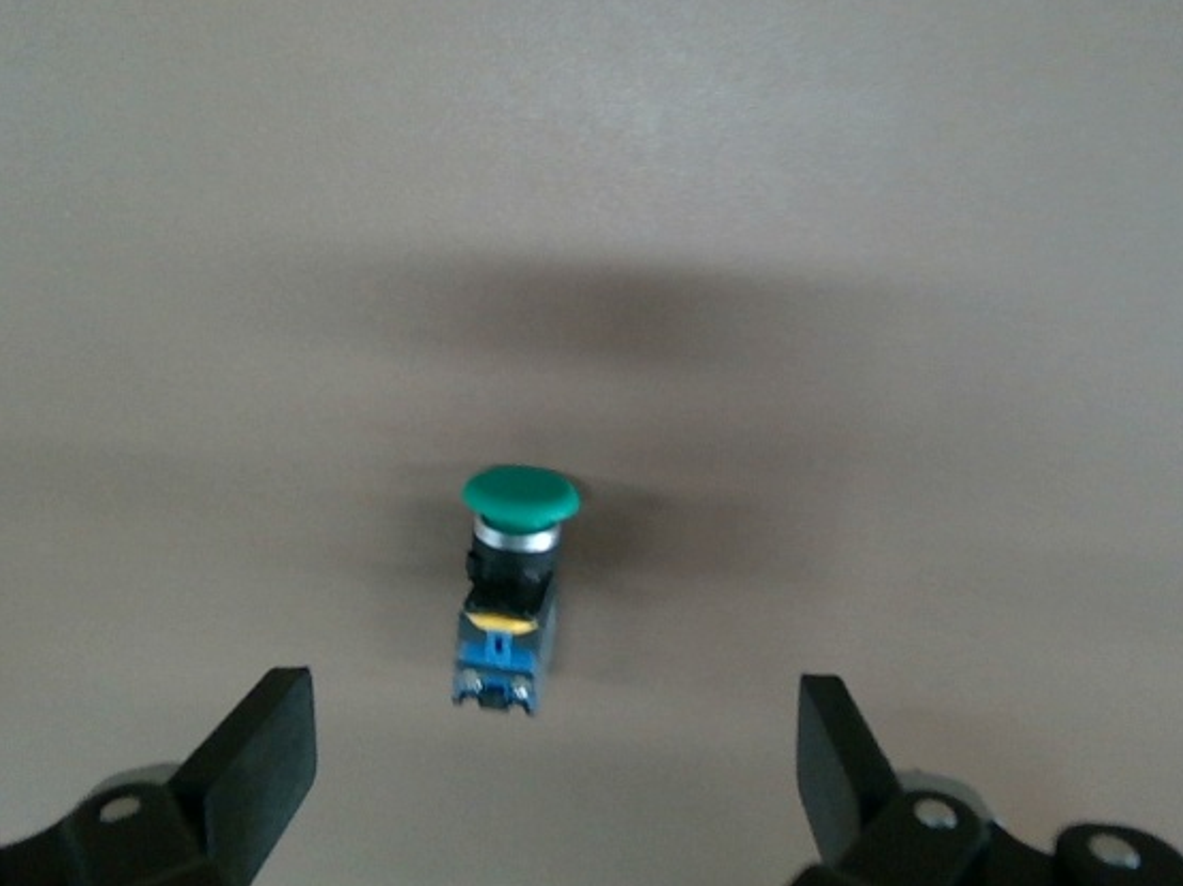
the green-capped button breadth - 3.7 centimeters
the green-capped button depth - 26.6 centimeters
